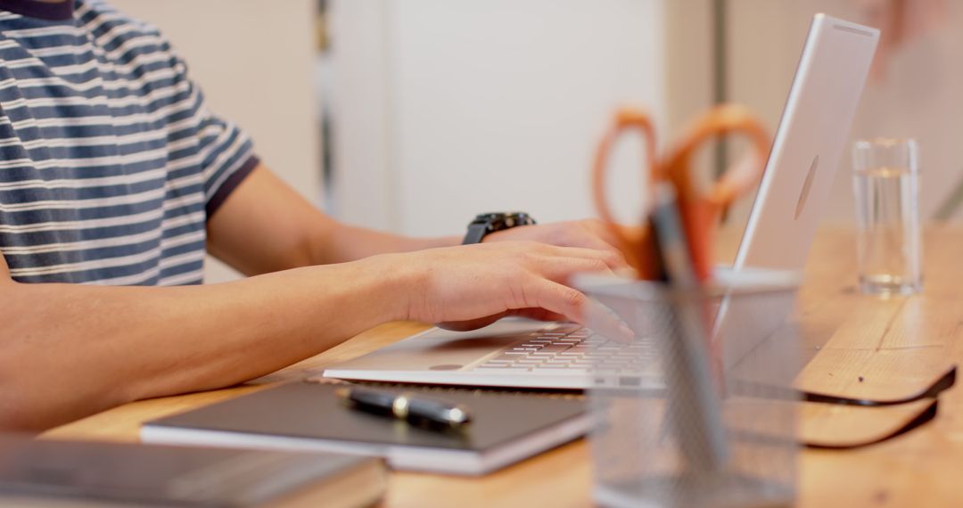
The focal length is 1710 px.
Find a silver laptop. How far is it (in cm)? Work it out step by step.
Location: (759, 241)
Opposite edges: (327, 376), (878, 37)
Span in the image = sqrt((878 - 327)**2 + (376 - 37)**2) = 647 px
Actual span ~ 36.2 cm
Depth = focal length * actual span / span in the image = 1710 * 36.2 / 647 = 95.7 cm
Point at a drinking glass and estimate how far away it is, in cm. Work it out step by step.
Location: (888, 216)
Opposite edges: (884, 138), (892, 292)
Span in the image = sqrt((892 - 884)**2 + (292 - 138)**2) = 154 px
Actual span ~ 11.4 cm
Depth = focal length * actual span / span in the image = 1710 * 11.4 / 154 = 126.6 cm
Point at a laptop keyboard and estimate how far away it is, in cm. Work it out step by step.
Location: (568, 354)
Opposite edges: (468, 370), (653, 352)
Span in the image = sqrt((653 - 468)**2 + (370 - 352)**2) = 186 px
Actual span ~ 10.2 cm
Depth = focal length * actual span / span in the image = 1710 * 10.2 / 186 = 93.8 cm
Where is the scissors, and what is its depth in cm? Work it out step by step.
Location: (683, 182)
Opposite edges: (621, 249), (748, 110)
Span in the image = sqrt((748 - 621)**2 + (249 - 110)**2) = 188 px
Actual span ~ 7.5 cm
Depth = focal length * actual span / span in the image = 1710 * 7.5 / 188 = 68.2 cm
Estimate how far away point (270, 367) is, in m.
0.957
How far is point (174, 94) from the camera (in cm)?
136.2
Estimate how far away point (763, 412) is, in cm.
71.1
